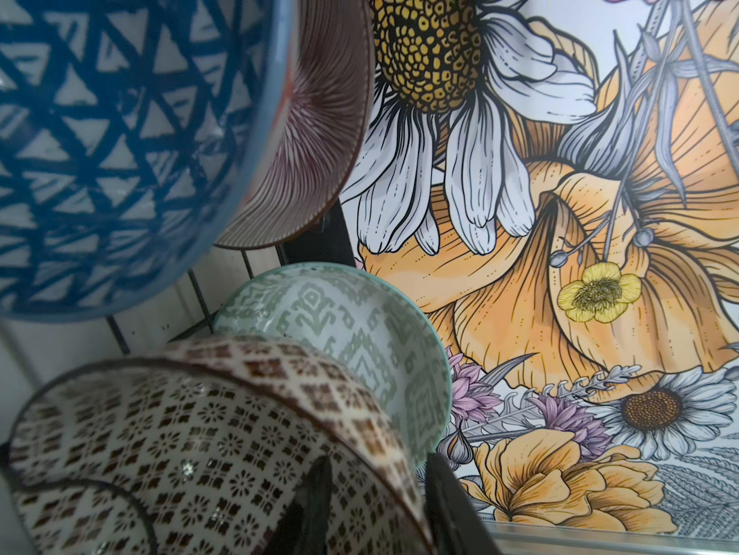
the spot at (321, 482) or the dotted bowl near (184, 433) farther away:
The dotted bowl near (184, 433).
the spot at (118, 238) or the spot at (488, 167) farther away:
The spot at (488, 167).
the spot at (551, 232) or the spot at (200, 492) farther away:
The spot at (551, 232).
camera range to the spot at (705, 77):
21.3 cm.
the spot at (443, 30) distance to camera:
24.0 cm.
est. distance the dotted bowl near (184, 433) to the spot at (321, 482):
7.0 cm.
